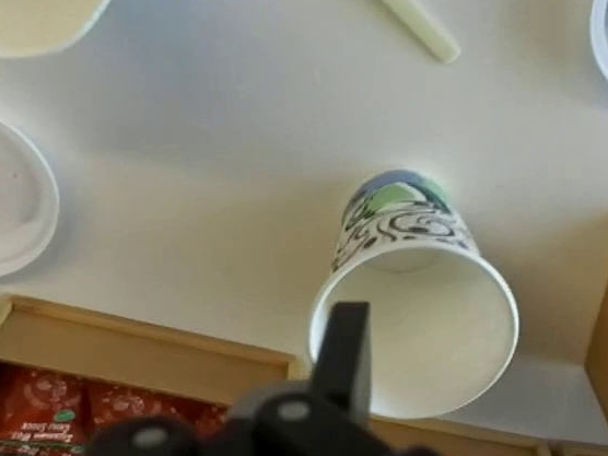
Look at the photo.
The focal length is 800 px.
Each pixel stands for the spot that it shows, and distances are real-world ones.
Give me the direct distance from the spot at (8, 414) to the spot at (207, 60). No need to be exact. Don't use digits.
twenty centimetres
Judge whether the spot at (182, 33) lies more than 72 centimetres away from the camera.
no
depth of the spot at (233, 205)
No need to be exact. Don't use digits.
forty-four centimetres
